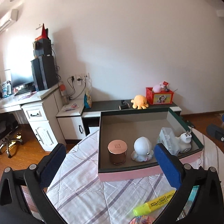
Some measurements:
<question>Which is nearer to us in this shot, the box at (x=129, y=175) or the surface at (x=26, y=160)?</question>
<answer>the box at (x=129, y=175)</answer>
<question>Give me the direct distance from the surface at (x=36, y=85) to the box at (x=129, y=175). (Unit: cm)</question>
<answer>approx. 118.0 cm</answer>
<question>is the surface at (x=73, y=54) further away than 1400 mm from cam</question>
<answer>no</answer>
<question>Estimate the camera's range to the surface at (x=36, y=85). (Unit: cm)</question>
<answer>approx. 90.1 cm</answer>
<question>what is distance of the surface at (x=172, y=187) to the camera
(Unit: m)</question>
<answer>approx. 0.169 m</answer>
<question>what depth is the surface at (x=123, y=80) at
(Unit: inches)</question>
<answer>approx. 51.1 in</answer>
